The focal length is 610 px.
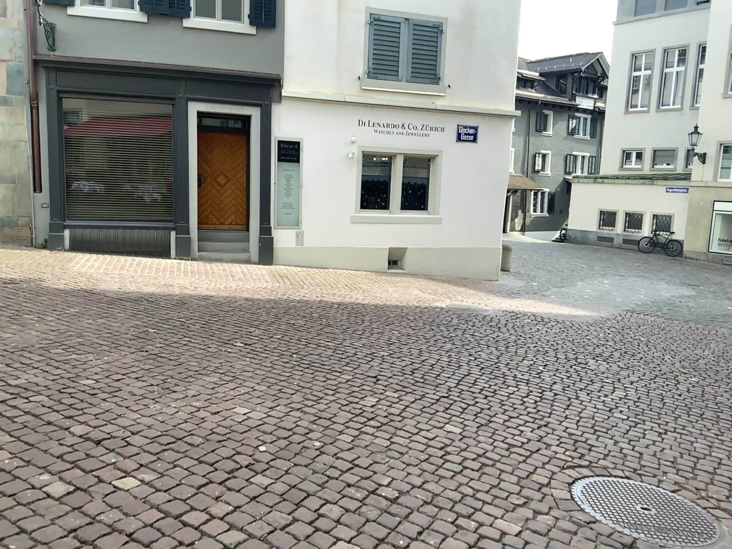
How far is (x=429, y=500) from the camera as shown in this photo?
2918 millimetres

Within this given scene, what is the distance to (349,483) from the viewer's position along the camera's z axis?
2982 mm

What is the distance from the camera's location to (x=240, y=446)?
3.23 meters

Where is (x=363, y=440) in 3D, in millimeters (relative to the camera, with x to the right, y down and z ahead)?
(18, 963, 3547)

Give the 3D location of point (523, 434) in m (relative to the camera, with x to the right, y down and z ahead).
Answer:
(1.07, 1.04, 3.98)

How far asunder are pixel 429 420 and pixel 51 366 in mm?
2585

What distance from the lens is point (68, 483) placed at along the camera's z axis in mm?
2627

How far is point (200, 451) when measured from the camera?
122 inches

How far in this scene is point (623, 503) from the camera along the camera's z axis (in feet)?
10.5

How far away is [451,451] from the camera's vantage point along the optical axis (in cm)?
355

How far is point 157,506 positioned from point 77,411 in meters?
1.14

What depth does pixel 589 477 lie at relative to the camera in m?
3.45

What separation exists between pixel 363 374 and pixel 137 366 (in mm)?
1722

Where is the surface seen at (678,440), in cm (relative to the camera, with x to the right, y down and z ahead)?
(219, 114, 421)

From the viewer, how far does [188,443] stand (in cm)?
318
